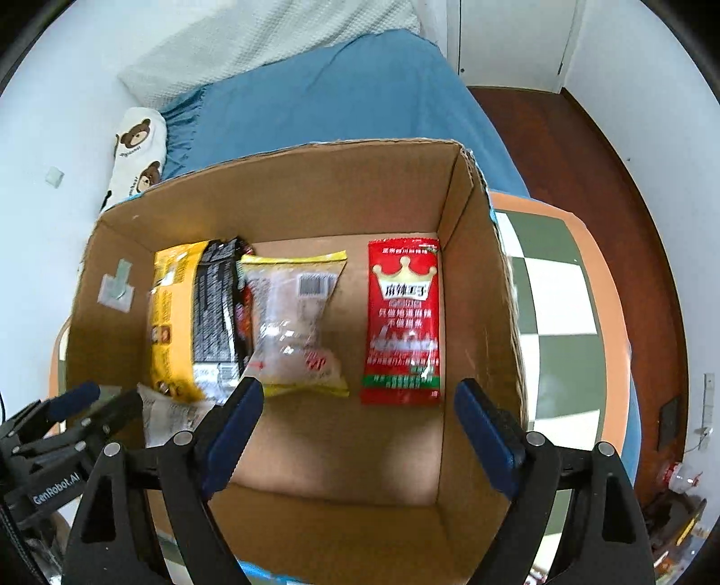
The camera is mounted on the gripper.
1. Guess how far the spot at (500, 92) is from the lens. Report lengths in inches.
45.7
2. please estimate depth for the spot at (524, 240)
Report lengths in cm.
23.3
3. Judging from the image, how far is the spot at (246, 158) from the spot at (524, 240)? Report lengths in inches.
9.9
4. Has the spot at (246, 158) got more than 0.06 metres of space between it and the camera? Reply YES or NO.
YES.
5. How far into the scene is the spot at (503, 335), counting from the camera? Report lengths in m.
0.115
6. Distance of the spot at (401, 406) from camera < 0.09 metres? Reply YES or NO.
NO.
